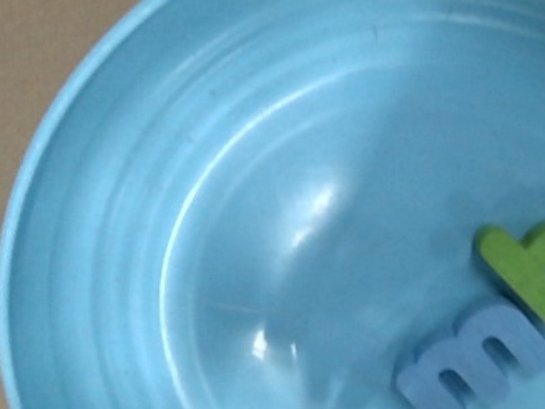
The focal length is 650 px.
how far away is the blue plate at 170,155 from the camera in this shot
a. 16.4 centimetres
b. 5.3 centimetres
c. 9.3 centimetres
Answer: a
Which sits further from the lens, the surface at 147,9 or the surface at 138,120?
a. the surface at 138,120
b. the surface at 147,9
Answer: a
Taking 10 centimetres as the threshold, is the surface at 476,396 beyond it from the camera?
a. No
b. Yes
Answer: b
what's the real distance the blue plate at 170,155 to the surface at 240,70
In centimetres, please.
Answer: 2.8 centimetres
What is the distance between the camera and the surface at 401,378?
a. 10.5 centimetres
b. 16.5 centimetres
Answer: b
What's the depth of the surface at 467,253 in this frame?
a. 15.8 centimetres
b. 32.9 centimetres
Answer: a
